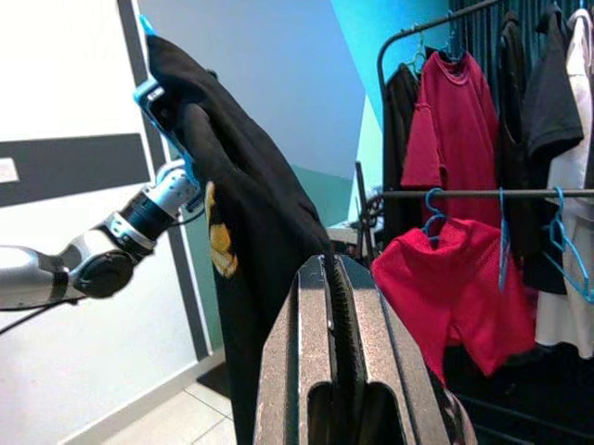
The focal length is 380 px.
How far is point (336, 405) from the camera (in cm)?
6.8
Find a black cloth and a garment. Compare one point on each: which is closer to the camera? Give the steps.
Black cloth: at (264, 227), depth ≈ 13.9 cm
Garment: at (442, 291), depth ≈ 84.7 cm
Depths: 13.9 < 84.7
Answer: black cloth
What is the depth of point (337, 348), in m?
0.077
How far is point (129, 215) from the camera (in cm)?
42.1
